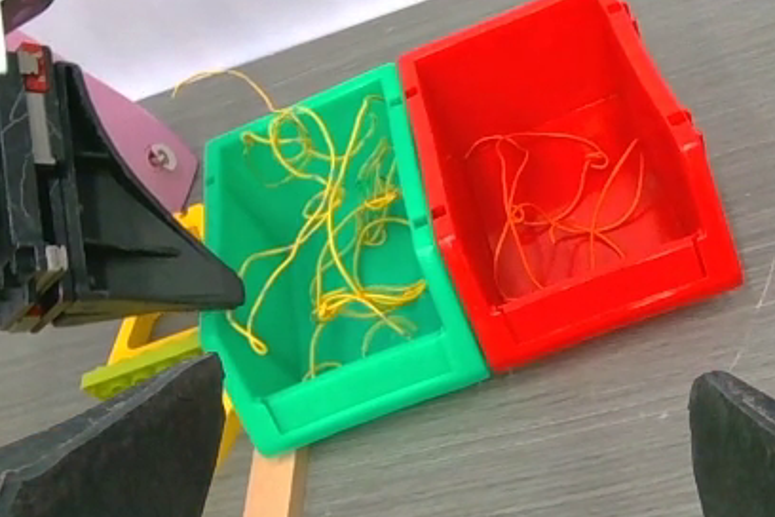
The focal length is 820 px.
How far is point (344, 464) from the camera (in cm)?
41.1
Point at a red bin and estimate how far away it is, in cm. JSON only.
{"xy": [618, 301], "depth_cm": 36.8}
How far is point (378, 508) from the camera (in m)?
0.391
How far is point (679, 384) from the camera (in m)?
0.372
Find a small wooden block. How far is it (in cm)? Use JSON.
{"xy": [272, 508], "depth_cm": 39.7}
